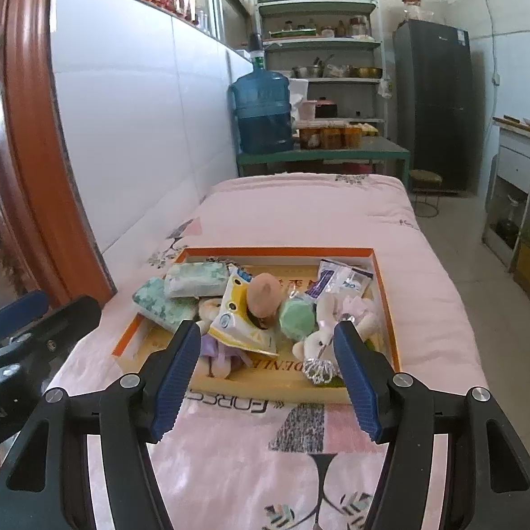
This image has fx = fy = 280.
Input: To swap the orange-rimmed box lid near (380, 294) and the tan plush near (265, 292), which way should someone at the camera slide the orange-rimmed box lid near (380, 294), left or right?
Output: Left
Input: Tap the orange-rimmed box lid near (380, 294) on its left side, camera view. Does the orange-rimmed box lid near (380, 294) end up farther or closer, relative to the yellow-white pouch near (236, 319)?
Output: Farther
